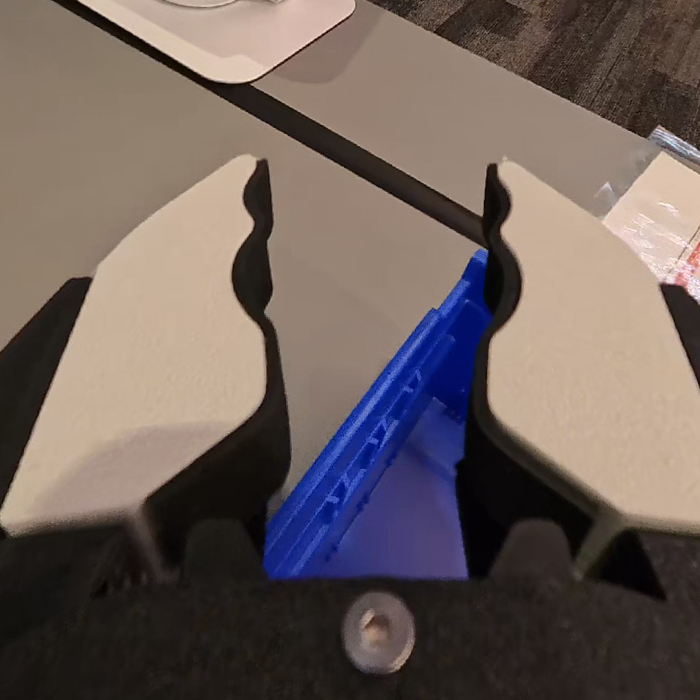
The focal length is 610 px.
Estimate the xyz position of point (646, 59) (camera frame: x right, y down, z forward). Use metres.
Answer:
(0.935, -0.918, 1.698)

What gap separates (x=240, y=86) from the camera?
39.8 centimetres

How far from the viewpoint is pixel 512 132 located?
413 millimetres

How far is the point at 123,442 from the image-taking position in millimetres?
73

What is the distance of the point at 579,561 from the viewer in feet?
0.234

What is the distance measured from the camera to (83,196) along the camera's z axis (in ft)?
1.117

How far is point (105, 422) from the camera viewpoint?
0.245ft

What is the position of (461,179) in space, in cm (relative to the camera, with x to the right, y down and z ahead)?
(7.5, -11.7, 38.5)

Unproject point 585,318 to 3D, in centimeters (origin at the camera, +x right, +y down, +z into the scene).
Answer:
(3.3, -0.5, 8.5)

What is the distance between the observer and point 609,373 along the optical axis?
0.078 m

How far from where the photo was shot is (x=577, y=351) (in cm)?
8.0

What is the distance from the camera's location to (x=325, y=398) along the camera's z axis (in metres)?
0.308
